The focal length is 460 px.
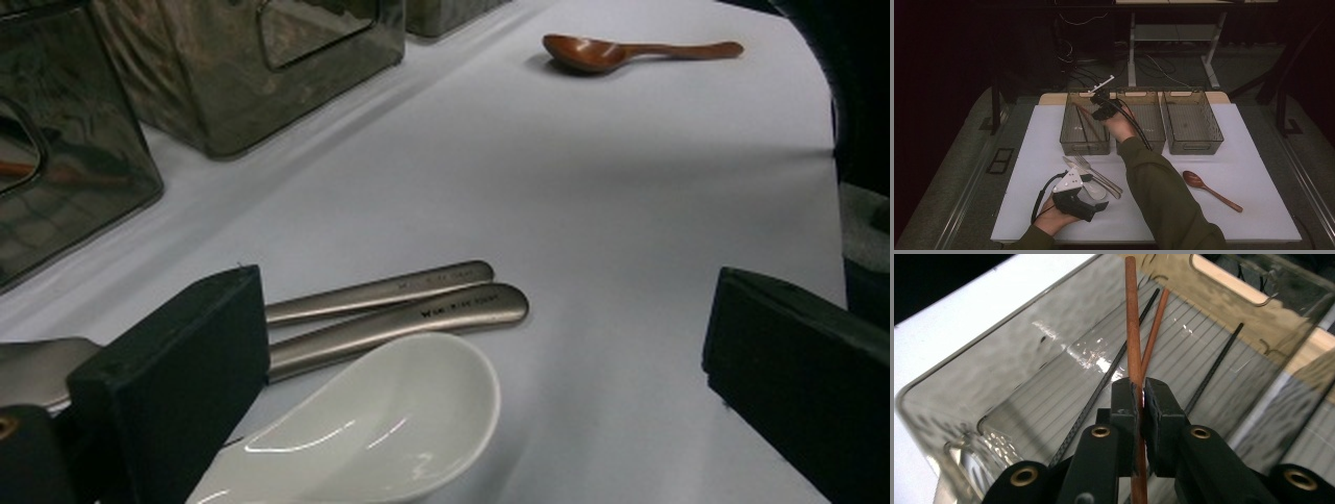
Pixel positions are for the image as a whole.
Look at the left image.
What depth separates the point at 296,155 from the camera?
0.715 ft

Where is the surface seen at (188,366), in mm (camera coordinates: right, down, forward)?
(-37, 16, 64)

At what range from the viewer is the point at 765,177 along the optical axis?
0.248 metres

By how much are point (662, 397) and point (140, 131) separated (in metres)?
0.211

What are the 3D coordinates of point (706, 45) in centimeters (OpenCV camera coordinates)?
(20.3, -16.1, 35.2)

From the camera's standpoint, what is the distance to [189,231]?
0.589 feet

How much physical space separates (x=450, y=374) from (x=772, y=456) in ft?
0.347

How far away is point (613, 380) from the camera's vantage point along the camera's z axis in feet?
0.504

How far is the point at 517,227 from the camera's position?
0.201 meters

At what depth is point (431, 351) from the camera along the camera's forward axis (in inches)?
5.25

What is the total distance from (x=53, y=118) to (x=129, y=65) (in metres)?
0.066

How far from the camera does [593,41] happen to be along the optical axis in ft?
1.007

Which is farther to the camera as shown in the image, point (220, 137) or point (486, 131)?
point (486, 131)

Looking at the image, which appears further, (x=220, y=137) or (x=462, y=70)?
(x=462, y=70)

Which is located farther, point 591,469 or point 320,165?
point 320,165

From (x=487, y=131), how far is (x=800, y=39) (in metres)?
0.353

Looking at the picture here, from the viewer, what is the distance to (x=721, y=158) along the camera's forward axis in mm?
256
